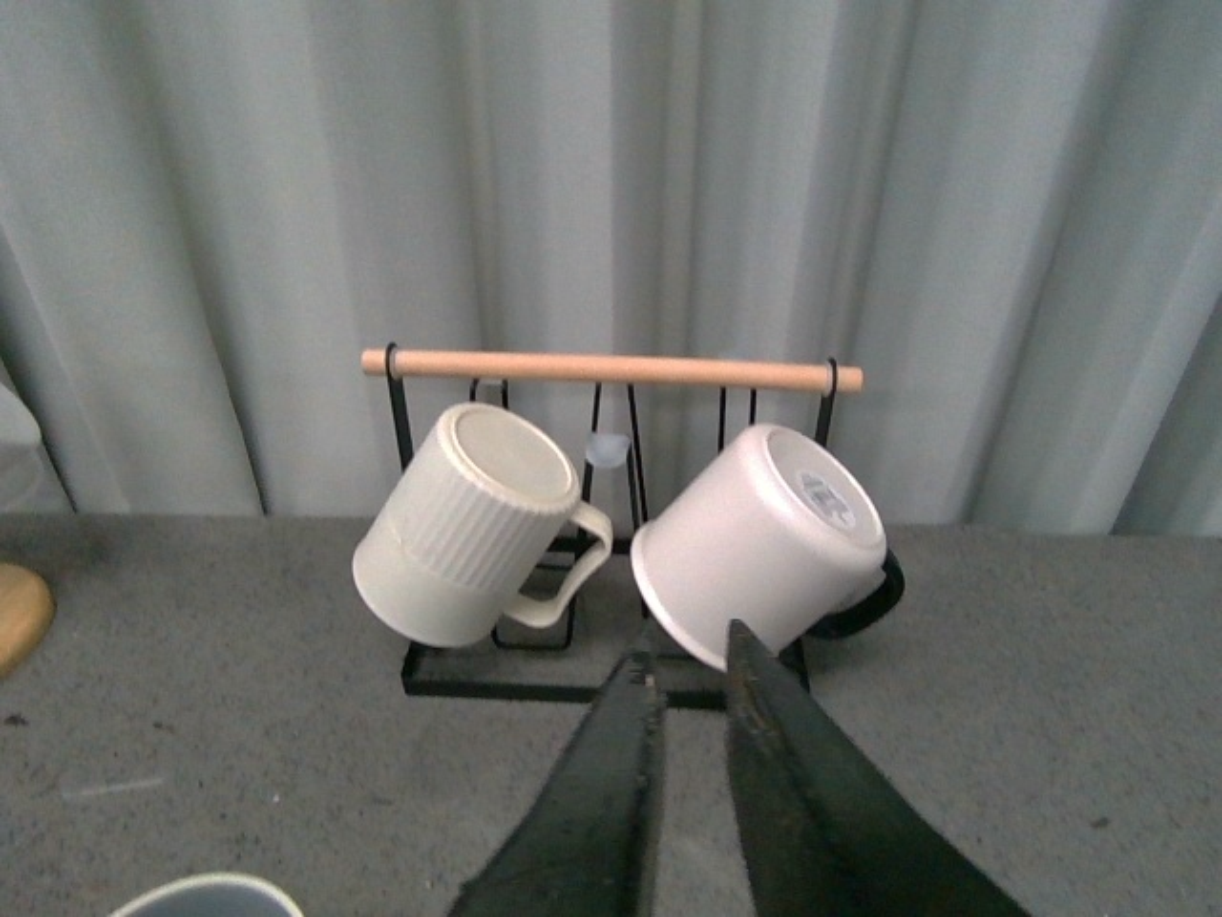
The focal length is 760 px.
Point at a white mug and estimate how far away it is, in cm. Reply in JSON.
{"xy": [485, 495], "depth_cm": 32.6}
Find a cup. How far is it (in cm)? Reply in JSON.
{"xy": [770, 543], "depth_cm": 32.2}
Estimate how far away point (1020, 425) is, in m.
0.570
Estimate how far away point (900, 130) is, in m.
0.461
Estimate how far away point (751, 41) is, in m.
0.421
